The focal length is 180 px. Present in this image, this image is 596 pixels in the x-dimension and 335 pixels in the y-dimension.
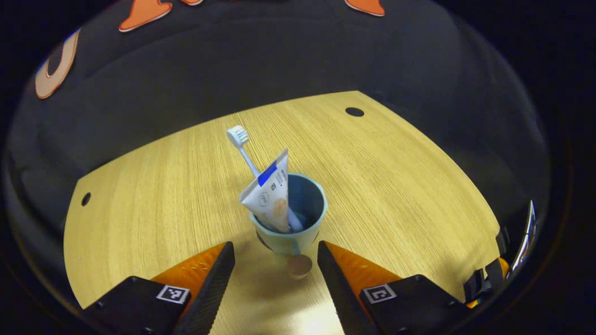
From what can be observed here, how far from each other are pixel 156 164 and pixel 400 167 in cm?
57.1

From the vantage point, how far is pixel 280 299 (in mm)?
184

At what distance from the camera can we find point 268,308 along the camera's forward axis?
172 millimetres

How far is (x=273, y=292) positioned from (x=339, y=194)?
0.209m

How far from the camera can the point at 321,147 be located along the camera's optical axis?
38.5cm

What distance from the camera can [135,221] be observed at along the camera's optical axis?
247mm

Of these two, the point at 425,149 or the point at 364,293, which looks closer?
the point at 364,293

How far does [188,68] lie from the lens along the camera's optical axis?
288 mm

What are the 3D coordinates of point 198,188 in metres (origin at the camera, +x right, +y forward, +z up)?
(-0.191, 0.310, -0.045)

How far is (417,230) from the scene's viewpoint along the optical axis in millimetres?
252

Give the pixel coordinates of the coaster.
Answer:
(263, 240)

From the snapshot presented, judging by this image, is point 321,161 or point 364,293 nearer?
point 364,293

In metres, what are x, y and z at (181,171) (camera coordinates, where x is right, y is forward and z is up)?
(-0.254, 0.339, -0.006)

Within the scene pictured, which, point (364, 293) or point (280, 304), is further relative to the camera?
point (280, 304)

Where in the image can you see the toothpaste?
[269, 196]

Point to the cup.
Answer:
(291,218)

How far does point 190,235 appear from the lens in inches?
9.64

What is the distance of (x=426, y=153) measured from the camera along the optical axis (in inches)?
14.94

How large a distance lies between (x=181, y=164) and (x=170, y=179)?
0.162 ft

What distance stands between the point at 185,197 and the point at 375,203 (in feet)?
1.161

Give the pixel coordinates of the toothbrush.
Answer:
[237,136]
